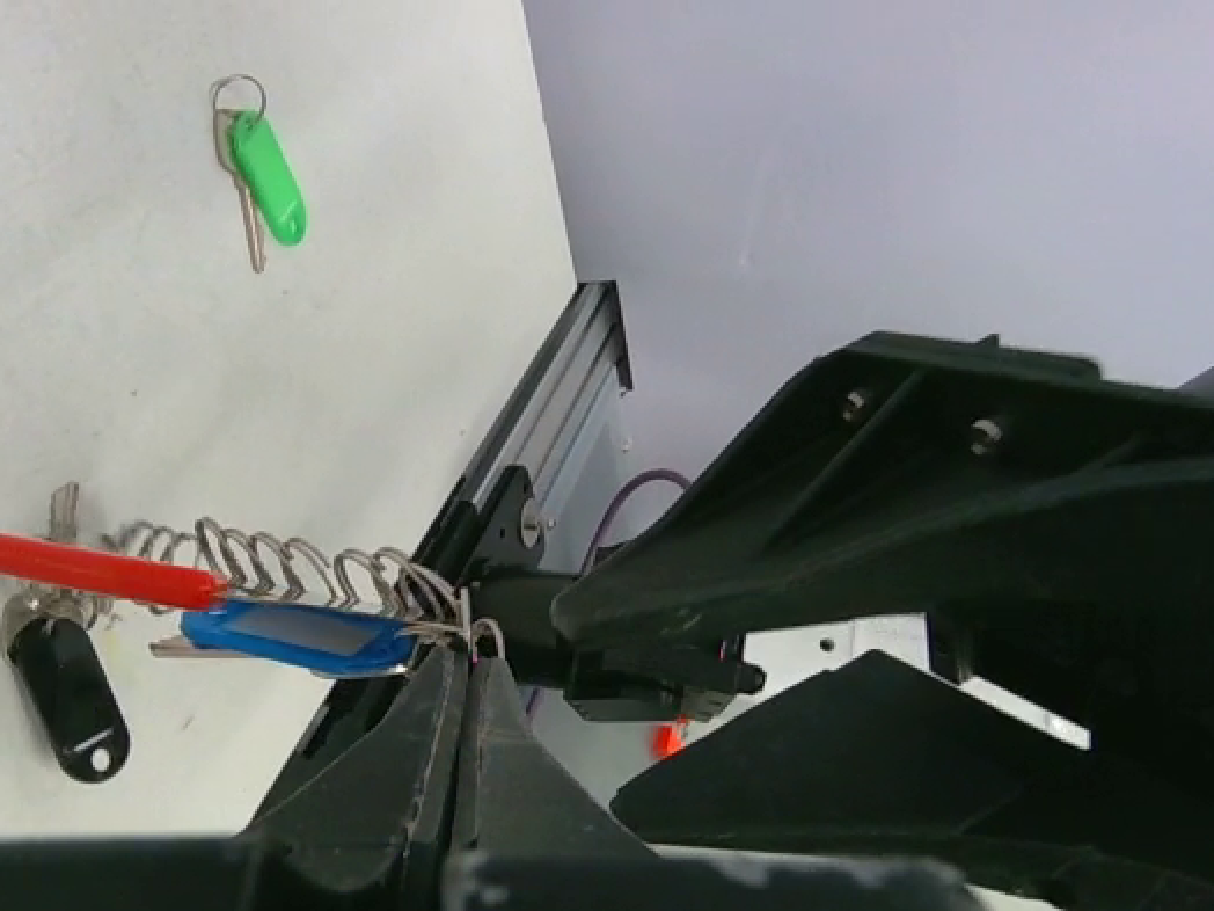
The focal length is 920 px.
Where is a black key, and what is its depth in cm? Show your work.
Pixel: (66, 691)
Endpoints: (33, 619), (110, 774)
Span in the image = √((110 − 33)² + (774 − 619)²) = 173 px
Physical span ≈ 5.0 cm
Distance = focal length × physical span / span in the image = 920 × 5.0 / 173 = 26.6 cm
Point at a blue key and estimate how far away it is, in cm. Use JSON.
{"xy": [293, 638], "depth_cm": 17.4}
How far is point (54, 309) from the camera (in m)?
0.25
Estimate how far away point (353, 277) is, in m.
0.38
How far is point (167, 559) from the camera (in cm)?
29.4
